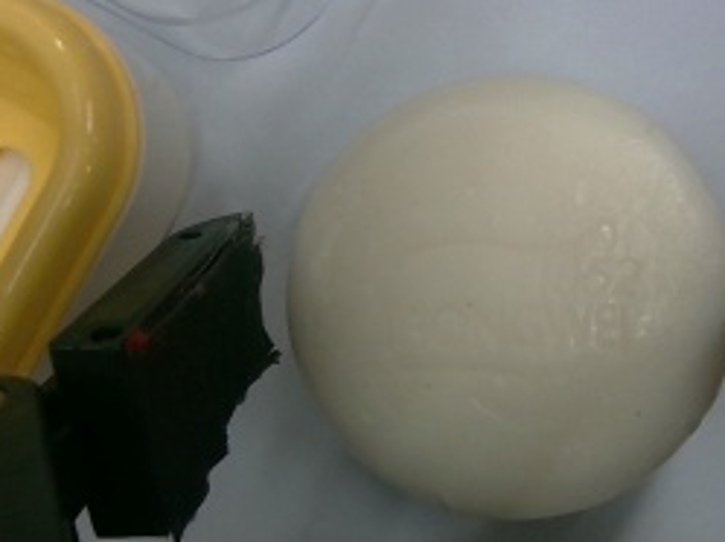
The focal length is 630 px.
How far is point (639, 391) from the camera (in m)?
0.084
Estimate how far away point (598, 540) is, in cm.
12.1
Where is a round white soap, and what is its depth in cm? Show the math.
Position in the image: (513, 292)
Endpoints: (513, 80), (513, 517)
Span in the image = 517 - 80 = 437 px
Real span ≈ 6.0 cm
Distance = focal length * real span / span in the image = 630 * 6.0 / 437 = 8.6 cm
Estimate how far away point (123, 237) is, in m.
0.095
